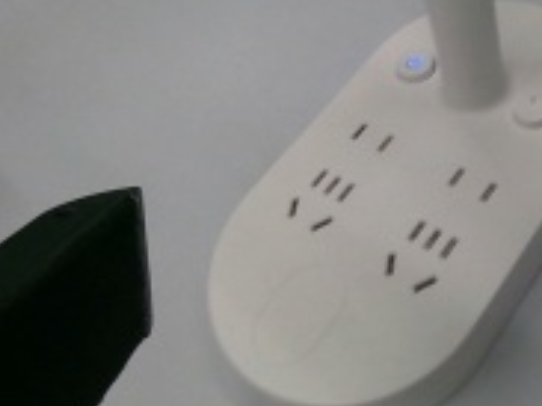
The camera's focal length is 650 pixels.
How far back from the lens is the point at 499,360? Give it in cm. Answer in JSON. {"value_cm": 20.6}
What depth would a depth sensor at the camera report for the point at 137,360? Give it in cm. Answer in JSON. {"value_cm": 26.1}
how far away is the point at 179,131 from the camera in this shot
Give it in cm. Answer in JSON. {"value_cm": 32.2}
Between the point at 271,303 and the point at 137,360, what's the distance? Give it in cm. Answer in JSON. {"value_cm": 7.2}
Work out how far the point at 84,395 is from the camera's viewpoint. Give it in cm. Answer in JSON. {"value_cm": 8.2}
